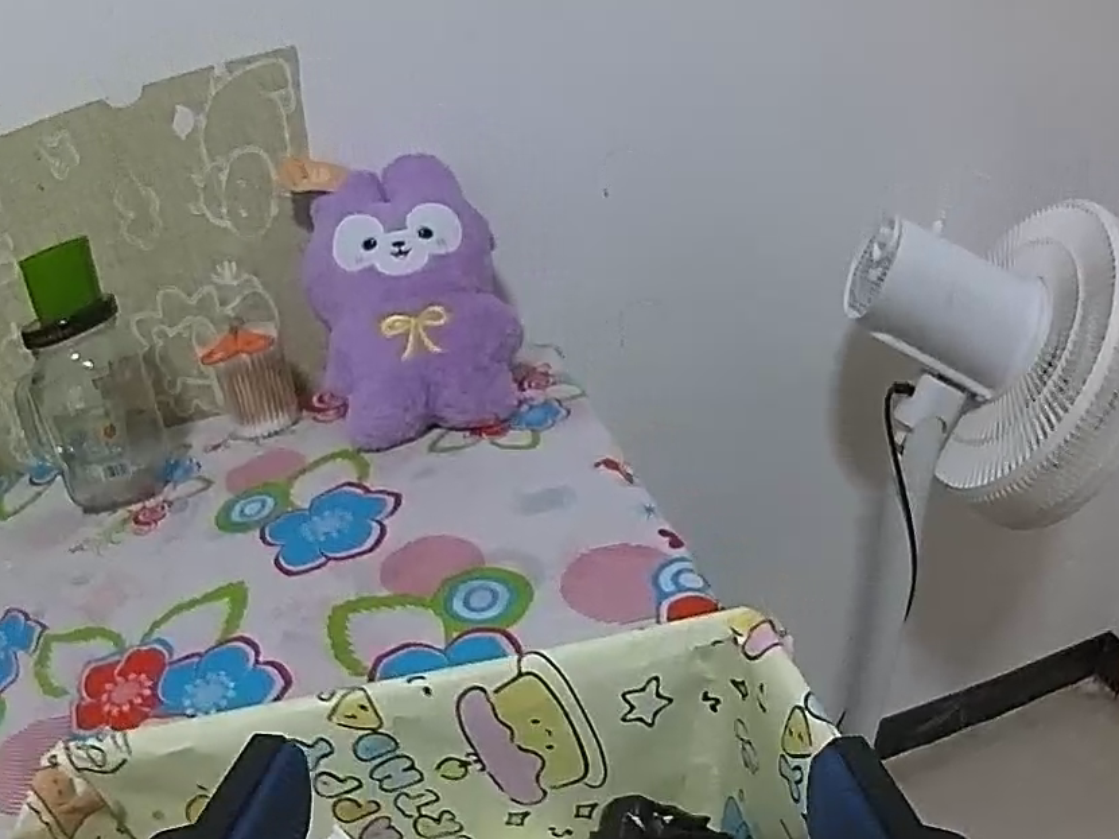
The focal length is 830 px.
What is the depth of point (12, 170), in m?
0.51
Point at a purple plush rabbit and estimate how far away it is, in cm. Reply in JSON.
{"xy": [410, 298], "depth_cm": 52.7}
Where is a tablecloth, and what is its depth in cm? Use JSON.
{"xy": [348, 554], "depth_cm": 44.0}
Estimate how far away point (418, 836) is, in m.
0.21
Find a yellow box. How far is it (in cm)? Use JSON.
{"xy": [427, 729], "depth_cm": 20.0}
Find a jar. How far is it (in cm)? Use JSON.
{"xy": [85, 418], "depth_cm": 48.9}
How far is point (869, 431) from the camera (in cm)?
81.6
